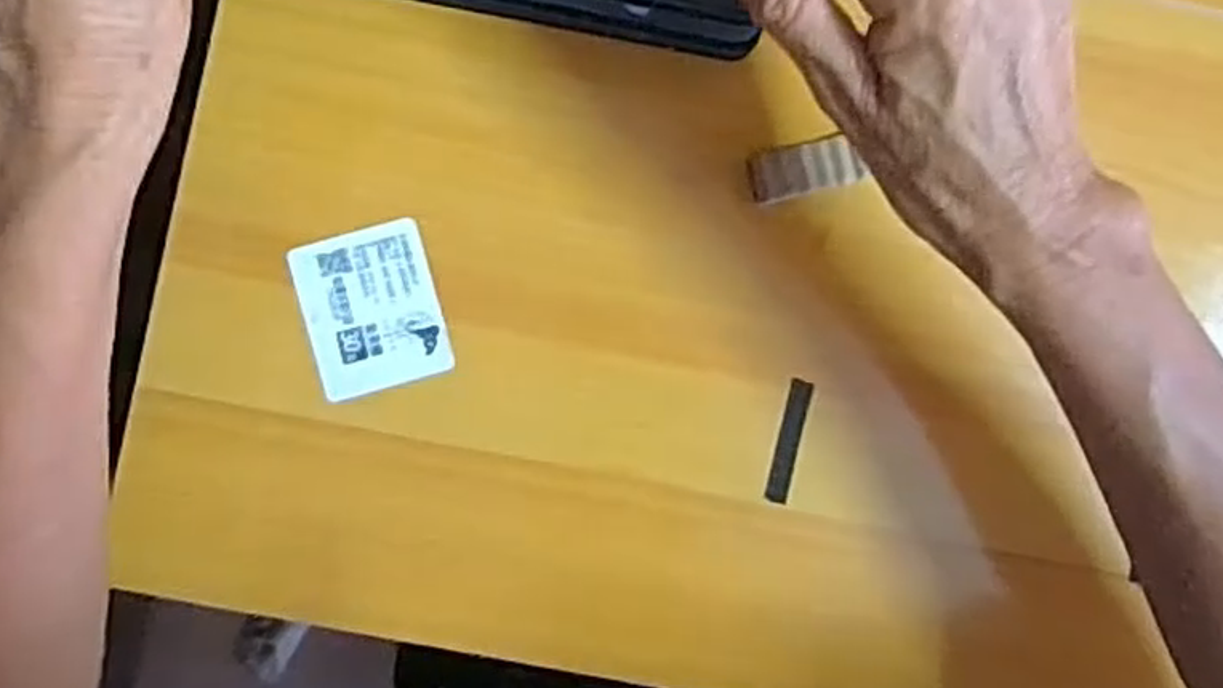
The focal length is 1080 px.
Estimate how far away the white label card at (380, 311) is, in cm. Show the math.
Edges: (349, 231), (392, 389)
Physical size ≈ 6.2 cm
Apparent size = √((392 - 349)² + (389 - 231)²) = 164 px
Distance from the camera = focal length · physical size / apparent size = 1080 · 6.2 / 164 = 40.8 cm
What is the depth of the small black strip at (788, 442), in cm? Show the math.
Edges: (803, 379), (773, 504)
Physical size ≈ 4.9 cm
Apparent size = √((803 - 773)² + (504 - 379)²) = 129 px
Distance from the camera = focal length · physical size / apparent size = 1080 · 4.9 / 129 = 41.0 cm
